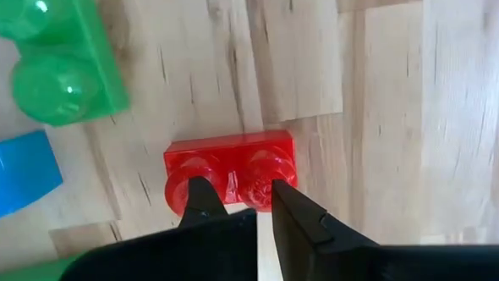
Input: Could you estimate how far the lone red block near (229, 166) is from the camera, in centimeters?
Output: 12.0 cm
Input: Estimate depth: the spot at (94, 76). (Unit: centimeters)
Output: 11.1 cm
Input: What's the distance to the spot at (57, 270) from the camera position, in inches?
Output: 5.5 in
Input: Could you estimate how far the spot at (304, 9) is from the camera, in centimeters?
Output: 12.4 cm
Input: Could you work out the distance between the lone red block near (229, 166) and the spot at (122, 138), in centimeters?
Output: 5.7 cm
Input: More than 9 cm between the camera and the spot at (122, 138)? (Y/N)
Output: Y
